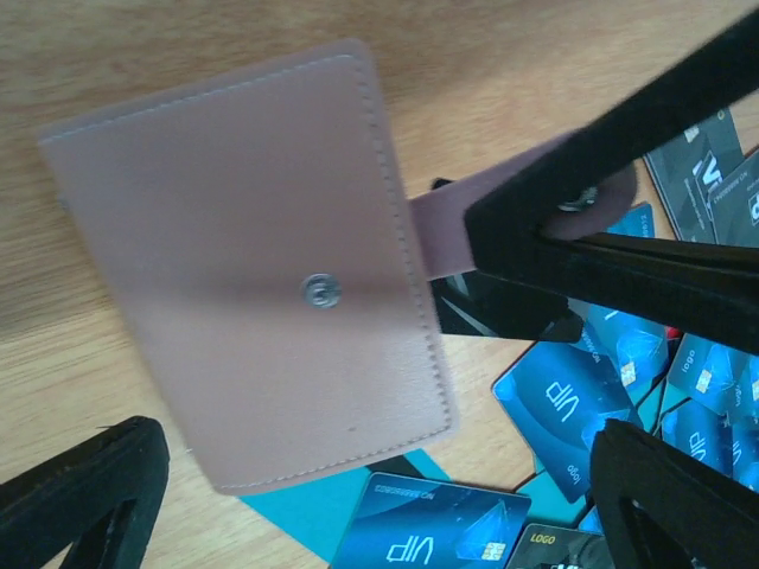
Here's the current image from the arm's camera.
If the black card near column 689, row 166 were pushed straight away from the blue card near column 412, row 522, which way would it move from the camera's view, right or left? Right
Should someone push the black card near column 689, row 166 leftward, as the camera sees it, to bring it within the gripper's reach? Yes
If the image were rotated a full 360 degrees, which side would the taupe card holder near column 238, row 204 be on, right or left? Left
